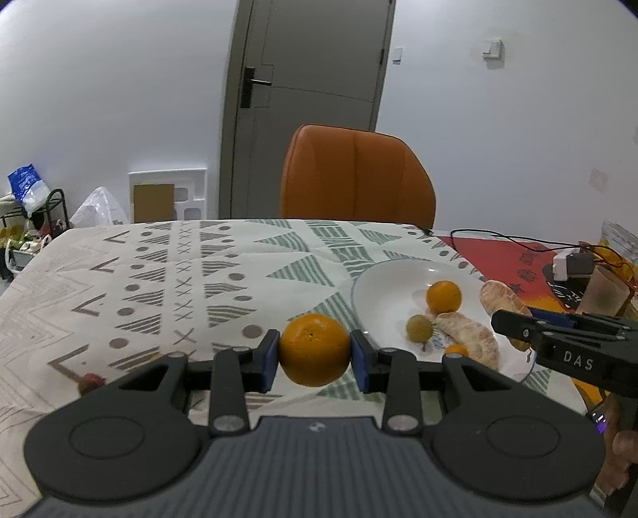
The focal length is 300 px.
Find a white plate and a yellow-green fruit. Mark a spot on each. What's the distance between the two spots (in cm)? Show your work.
White plate: pixel (388, 292), depth ~ 32.7 cm
Yellow-green fruit: pixel (419, 330), depth ~ 27.3 cm
Gap in the image plane ~ 3.8 cm
Depth gap = 32.7 - 27.3 = 5.4 cm
Distance = sqrt(gap in the image plane**2 + depth gap**2) = sqrt(3.8**2 + 5.4**2) = 6.6 cm
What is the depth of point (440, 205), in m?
1.212
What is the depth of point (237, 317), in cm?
27.4
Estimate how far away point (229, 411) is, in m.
0.064
